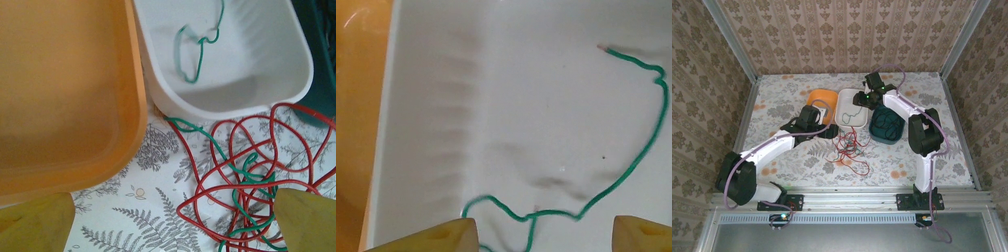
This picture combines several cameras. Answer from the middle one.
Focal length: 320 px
What is the current distance between the fingertips and the white bin seen at [435, 41], in cm? 12.8 cm
